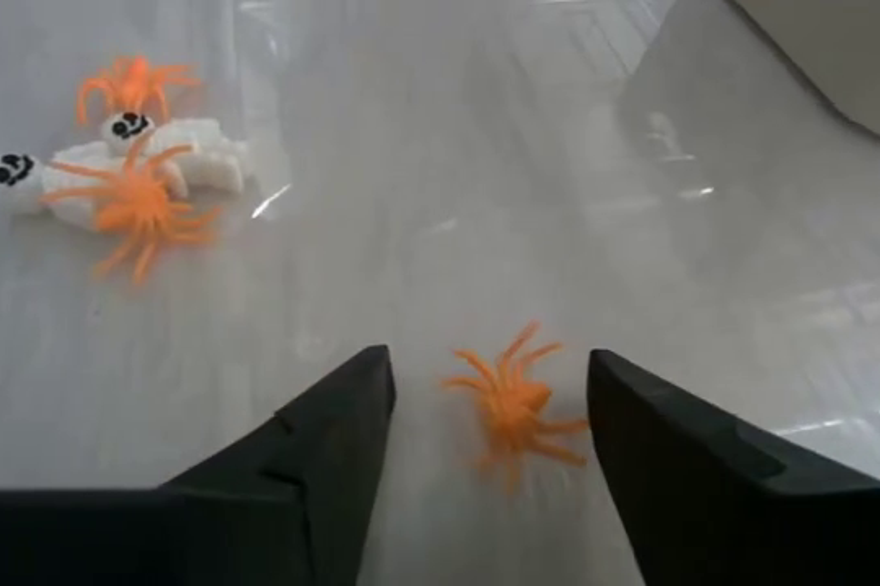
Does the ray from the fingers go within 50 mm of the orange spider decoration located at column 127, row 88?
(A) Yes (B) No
B
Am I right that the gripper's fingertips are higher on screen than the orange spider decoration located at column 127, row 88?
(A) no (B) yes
A
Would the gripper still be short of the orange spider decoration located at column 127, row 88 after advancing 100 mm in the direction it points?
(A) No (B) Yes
A
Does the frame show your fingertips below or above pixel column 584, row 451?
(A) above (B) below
A
